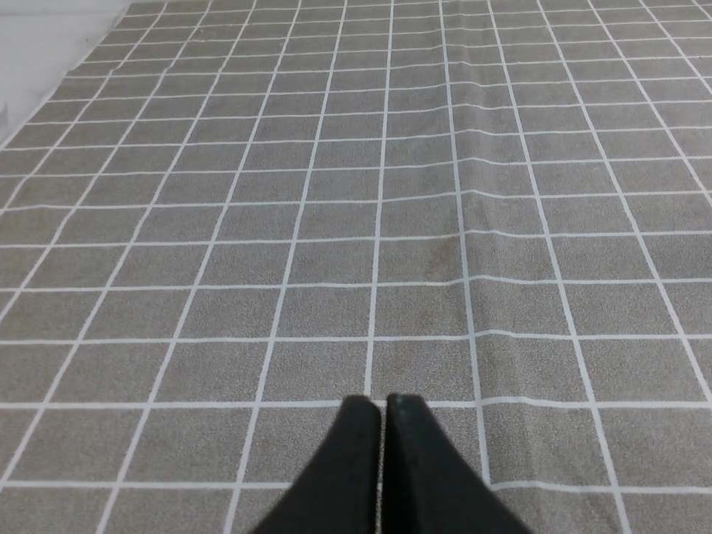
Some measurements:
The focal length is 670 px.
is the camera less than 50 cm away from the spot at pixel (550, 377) Yes.
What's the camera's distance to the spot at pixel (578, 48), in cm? It's roughly 52.7 cm from the lens.
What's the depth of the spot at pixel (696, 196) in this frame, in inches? The spot at pixel (696, 196) sits about 14.8 in away.
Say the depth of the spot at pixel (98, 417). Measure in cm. It's roughly 27.3 cm from the lens.
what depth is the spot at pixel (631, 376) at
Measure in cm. Looks like 27.9 cm.
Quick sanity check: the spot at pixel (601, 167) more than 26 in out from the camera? No.
